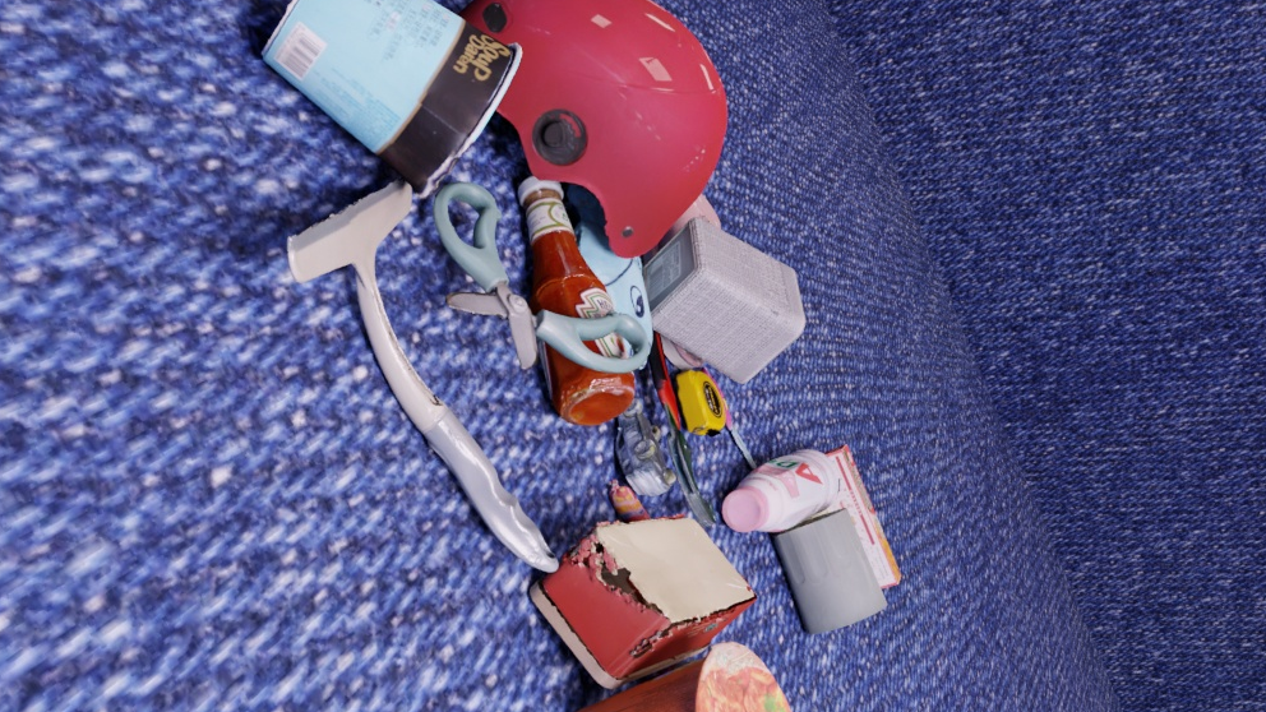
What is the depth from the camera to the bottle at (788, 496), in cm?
112.5
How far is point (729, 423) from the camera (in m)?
1.139
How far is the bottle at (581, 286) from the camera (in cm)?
86.4
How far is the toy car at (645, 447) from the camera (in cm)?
91.4
